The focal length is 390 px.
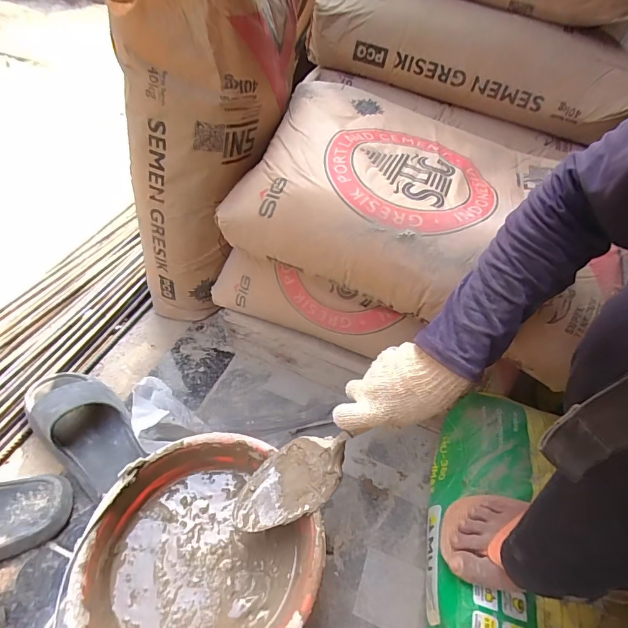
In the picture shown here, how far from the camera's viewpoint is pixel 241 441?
0.482 m

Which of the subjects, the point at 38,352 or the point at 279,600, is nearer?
the point at 279,600

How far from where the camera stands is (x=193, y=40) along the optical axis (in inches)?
18.56

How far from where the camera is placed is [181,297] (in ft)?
2.482

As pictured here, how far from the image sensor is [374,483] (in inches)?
24.65

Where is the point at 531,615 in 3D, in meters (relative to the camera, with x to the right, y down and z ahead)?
(0.244, 0.338, 0.437)

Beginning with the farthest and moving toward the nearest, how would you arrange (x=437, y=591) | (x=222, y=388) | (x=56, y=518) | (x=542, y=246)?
(x=222, y=388), (x=56, y=518), (x=437, y=591), (x=542, y=246)

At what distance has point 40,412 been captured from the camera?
0.581m

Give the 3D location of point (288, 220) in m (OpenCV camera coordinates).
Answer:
(-0.034, -0.124, 0.516)

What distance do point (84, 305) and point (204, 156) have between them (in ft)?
1.393

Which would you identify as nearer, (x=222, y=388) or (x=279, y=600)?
(x=279, y=600)

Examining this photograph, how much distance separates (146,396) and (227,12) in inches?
22.27

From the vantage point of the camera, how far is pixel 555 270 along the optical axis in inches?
14.69

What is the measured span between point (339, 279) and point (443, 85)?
46.1 cm

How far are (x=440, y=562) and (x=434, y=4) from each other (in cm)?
88.4

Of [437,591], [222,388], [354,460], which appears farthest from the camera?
[222,388]

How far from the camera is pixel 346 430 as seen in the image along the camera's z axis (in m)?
0.439

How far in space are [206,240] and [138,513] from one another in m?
0.429

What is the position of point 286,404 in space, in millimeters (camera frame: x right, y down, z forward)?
(-49, 163, 701)

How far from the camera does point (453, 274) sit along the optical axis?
0.478 m

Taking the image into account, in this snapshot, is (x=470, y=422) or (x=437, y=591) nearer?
(x=437, y=591)

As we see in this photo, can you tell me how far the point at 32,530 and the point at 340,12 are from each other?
95.4 centimetres

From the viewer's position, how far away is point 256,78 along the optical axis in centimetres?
53.1
